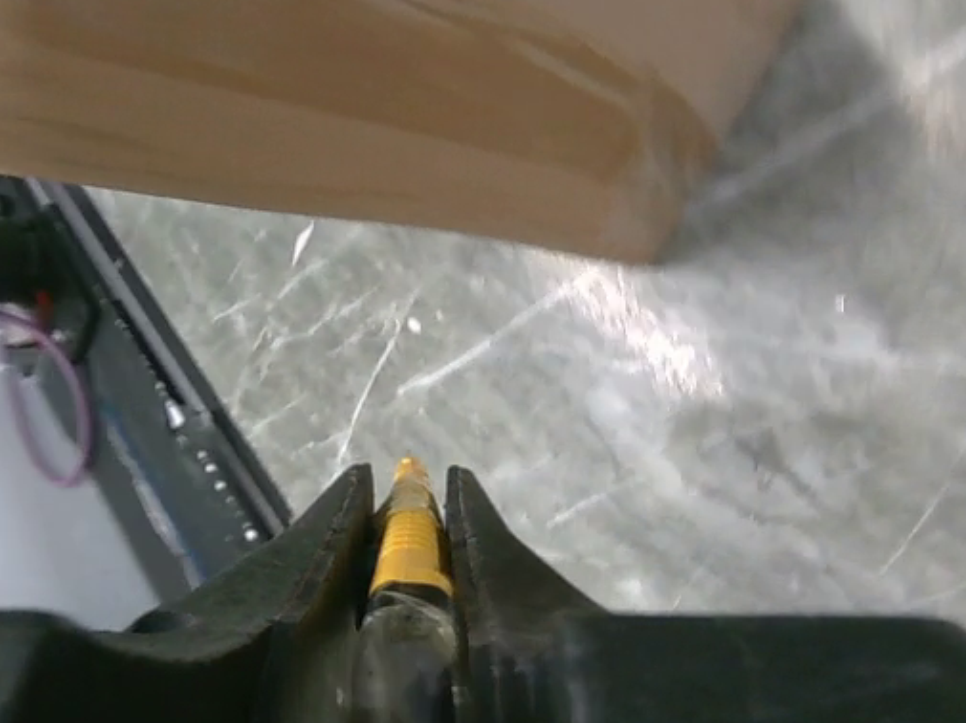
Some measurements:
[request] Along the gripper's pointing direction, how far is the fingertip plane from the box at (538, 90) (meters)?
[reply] 0.074 m
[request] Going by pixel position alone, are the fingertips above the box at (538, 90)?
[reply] no
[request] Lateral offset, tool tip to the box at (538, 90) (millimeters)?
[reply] right: 27 mm
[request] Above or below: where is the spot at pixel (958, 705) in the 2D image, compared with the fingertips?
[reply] below
